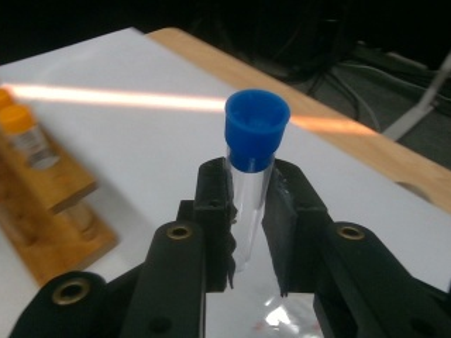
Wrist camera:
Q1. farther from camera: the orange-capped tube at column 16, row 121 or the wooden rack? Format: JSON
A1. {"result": "wooden rack"}

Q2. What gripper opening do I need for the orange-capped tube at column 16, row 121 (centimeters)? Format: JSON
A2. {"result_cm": 2.0}

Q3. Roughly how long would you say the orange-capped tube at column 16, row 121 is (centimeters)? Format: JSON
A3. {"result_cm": 4.7}

